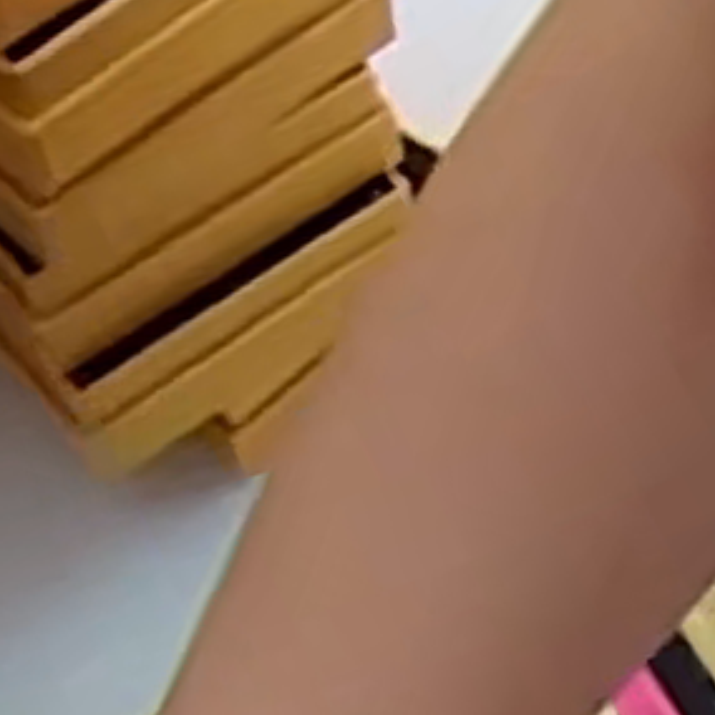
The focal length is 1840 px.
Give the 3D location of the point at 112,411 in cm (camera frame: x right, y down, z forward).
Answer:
(-5.8, 1.3, 43.6)

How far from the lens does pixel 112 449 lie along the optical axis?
1.457 ft

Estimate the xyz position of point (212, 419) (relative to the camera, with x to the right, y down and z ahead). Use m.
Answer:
(-0.036, 0.015, 0.461)

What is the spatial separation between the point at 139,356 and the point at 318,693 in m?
0.18

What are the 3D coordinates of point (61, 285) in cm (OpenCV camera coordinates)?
(-6.6, -1.6, 41.0)

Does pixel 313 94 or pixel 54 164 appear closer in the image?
pixel 54 164

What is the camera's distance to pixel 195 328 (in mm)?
438

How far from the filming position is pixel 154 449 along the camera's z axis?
453 mm

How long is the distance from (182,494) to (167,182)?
0.09m

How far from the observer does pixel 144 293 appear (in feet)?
1.41

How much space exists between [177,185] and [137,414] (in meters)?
0.06

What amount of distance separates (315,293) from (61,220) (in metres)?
0.08

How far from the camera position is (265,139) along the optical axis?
1.404 feet

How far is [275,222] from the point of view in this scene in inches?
17.60

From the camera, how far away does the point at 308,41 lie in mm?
418

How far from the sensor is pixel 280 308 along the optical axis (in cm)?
45.0

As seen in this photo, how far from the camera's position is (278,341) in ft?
1.50

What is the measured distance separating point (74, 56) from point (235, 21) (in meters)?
0.04

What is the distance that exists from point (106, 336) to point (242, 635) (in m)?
0.17
